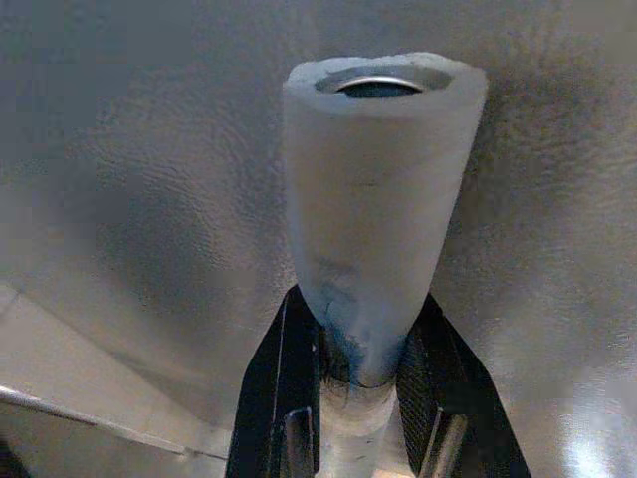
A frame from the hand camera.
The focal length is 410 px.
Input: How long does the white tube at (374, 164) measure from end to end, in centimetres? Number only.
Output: 4.5
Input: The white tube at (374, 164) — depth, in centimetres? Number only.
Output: 5.4
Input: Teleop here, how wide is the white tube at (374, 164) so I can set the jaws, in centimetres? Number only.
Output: 2.6
